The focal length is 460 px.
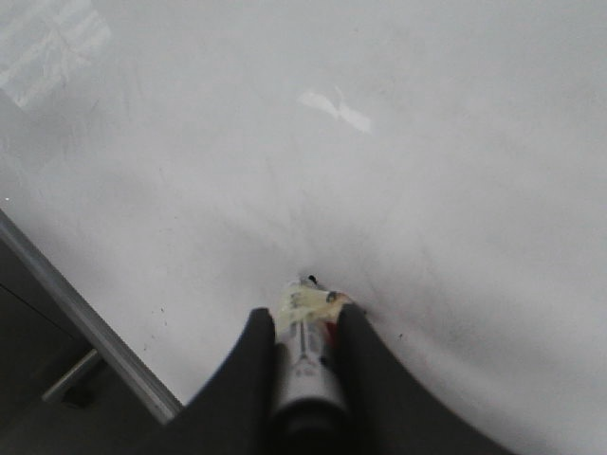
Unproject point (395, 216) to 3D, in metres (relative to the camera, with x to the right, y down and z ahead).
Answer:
(0.034, 0.000, 0.177)

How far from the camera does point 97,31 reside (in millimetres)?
277

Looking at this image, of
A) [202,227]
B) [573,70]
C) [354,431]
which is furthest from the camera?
[202,227]

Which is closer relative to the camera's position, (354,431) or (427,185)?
(354,431)

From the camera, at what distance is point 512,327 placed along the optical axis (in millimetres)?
157

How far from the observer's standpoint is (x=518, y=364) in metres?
0.16

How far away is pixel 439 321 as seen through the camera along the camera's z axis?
6.75 inches

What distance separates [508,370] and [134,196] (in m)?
0.21

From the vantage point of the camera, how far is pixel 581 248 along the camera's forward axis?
0.470 feet

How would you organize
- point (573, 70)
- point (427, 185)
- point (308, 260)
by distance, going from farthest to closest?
point (308, 260) → point (427, 185) → point (573, 70)

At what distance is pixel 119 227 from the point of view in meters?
0.28

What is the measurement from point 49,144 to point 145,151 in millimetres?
108

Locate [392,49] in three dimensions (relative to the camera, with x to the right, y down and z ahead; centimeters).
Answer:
(3.1, -6.2, 17.2)

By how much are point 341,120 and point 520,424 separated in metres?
0.13

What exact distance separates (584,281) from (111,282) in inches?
10.13

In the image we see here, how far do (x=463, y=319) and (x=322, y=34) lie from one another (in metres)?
0.12

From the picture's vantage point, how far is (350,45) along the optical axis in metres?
0.18

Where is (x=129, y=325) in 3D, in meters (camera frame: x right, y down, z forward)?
(-0.109, 0.066, 0.286)

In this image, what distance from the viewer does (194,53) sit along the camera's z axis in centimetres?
23.0

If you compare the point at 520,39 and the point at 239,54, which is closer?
the point at 520,39

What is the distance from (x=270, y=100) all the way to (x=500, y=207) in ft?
0.35

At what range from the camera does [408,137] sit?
17.1cm

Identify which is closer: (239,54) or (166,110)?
(239,54)
